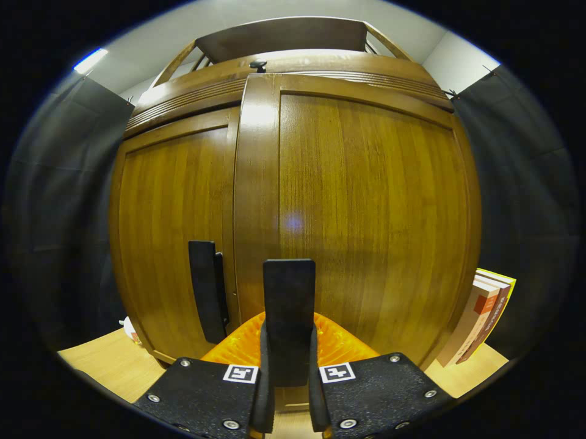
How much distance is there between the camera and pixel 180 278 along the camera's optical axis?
0.747 ft

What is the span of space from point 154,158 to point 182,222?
138 millimetres

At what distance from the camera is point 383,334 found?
0.162m

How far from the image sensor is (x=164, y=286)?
0.232 m

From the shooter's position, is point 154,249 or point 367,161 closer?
point 367,161

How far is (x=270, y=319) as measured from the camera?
105 millimetres

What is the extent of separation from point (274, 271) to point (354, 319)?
115 millimetres

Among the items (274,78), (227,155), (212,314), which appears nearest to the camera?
(274,78)

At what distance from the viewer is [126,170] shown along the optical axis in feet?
0.798

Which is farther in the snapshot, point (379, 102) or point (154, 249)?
point (154, 249)

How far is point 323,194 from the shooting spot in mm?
156

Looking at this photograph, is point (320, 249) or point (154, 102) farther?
point (154, 102)

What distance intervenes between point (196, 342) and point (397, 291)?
306 mm

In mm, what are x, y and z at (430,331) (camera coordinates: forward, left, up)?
(164, -183, -165)

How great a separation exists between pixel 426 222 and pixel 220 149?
0.859ft

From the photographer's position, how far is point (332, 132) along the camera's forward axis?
0.515 feet

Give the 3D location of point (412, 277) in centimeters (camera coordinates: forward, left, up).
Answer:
(16.7, -12.6, -6.8)

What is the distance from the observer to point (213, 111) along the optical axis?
0.739 ft

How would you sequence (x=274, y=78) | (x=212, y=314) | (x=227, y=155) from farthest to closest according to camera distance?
(x=227, y=155) > (x=212, y=314) > (x=274, y=78)

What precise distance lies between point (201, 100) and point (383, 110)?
0.855 feet

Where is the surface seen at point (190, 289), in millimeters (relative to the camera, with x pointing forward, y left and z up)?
(225, 141, -109)

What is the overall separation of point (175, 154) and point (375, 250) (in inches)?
11.51

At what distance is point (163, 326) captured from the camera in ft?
0.771
